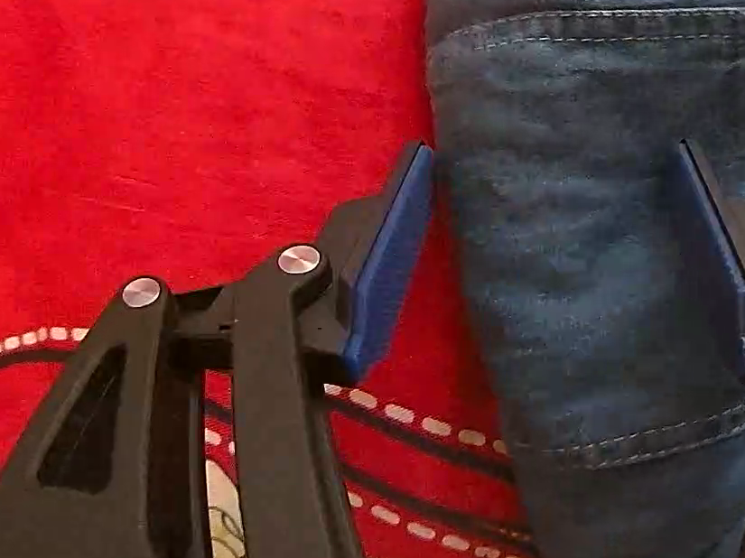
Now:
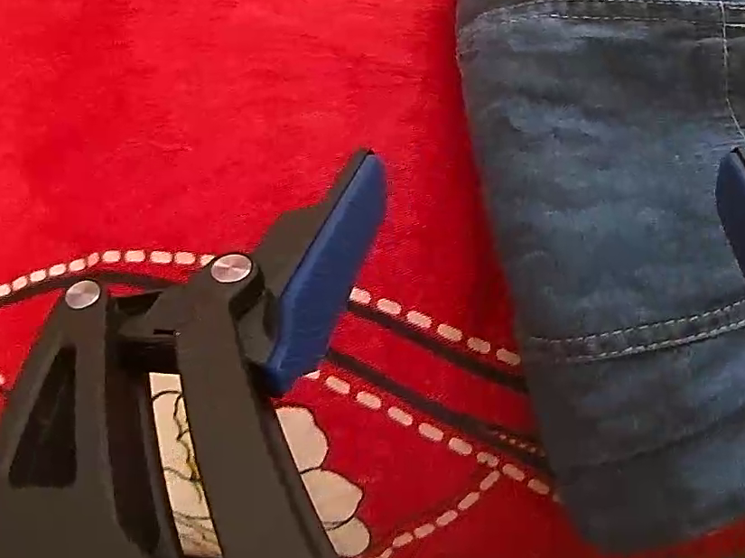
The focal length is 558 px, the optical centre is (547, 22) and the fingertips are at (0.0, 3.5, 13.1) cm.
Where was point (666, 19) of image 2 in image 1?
[693, 35]
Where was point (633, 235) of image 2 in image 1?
[642, 317]
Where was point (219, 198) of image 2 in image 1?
[174, 264]
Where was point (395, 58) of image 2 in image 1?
[362, 83]
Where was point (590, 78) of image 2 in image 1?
[591, 117]
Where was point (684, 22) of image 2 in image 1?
[716, 37]
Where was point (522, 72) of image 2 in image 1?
[505, 114]
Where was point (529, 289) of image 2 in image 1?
[520, 393]
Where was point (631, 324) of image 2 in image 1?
[636, 428]
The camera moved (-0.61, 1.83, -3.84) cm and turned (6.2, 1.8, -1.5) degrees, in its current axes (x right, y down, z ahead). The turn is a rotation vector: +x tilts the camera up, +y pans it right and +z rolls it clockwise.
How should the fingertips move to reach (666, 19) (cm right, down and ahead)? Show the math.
In image 1: (693, 35)
Lens distortion: small
With the camera's turn undone = (693, 35) rotated by (-6.2, -1.8, 1.5) degrees = (674, 99)
Shift in y = 99 − 19 = 80 px
Pixels from centre = 99 − 22 = 77 px
Depth = (focal length × move down − pixels from centre × move ahead) / shift = (558 × 1.83 − 77 × (-3.84)) / 80 = (1021.14 − (-295.68)) / 80 = 1316.82 / 80 = 16.5 cm
Right of the camera = (x − centre x) × depth / focal length = (666 − 547) × 16.5 / 558 = 3.5 cm
Down from the camera = (y − centre y) × depth / focal length = (19 − 22) × 16.5 / 558 = -0.1 cm
From the fingertips = (right, down, depth) − fingertips = (3.5, -0.1, 16.5) − (0.0, 3.5, 13.1) = (3.5, -3.6, 3.4) cm
Would the fingertips close on that exact spot? no
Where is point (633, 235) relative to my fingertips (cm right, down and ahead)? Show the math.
In image 1: (642, 317)
Lens distortion: too large to triangulate
Depth ≈ 13.1 cm
Right of the camera ≈ 2.1 cm
Down from the camera ≈ 5.3 cm
From the fingertips = (right, down, depth) − fingertips = (2.1, 5.3, 13.1) − (0.0, 3.5, 13.1) = (2.1, 1.8, 0.0) cm
Would the fingertips close on that exact spot? maybe
